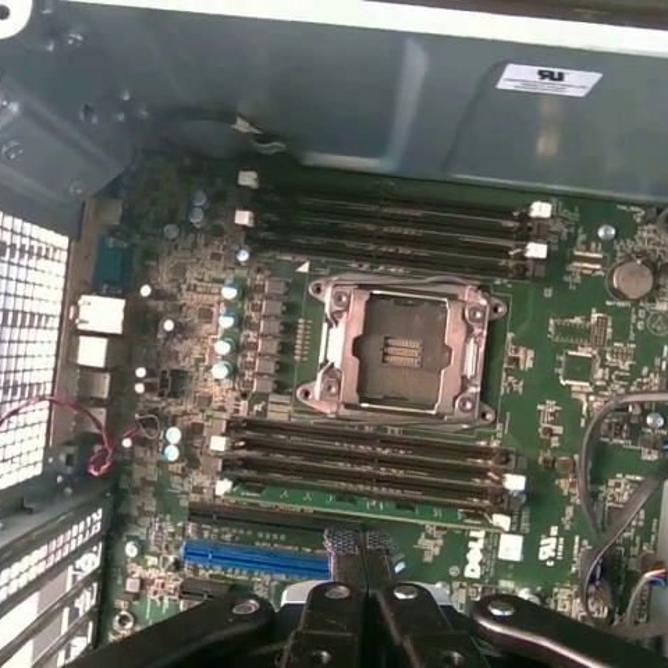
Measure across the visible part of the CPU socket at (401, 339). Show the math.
True size ≈ 7.4 cm
Endpoints: (398, 421), (404, 280)
Apparent size = √((404 - 398)² + (421 - 280)²) = 141 px
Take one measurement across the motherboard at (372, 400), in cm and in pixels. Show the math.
True size ≈ 26.4 cm
Endpoints: (93, 397), (601, 403)
Apparent size = √((601 - 93)² + (403 - 397)²) = 508 px
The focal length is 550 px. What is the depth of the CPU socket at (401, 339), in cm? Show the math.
Depth = focal length × true size / apparent size = 550 × 7.4 / 141 = 28.9 cm
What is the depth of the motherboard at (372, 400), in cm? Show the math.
Depth = focal length × true size / apparent size = 550 × 26.4 / 508 = 28.6 cm
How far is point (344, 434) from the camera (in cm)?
28.9
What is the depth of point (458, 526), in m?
0.281
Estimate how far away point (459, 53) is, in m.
0.171
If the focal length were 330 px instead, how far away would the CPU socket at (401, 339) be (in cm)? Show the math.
Depth = focal length × true size / apparent size = 330 × 7.4 / 141 = 17.3 cm
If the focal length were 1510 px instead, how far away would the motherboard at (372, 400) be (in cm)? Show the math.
Depth = focal length × true size / apparent size = 1510 × 26.4 / 508 = 78.5 cm
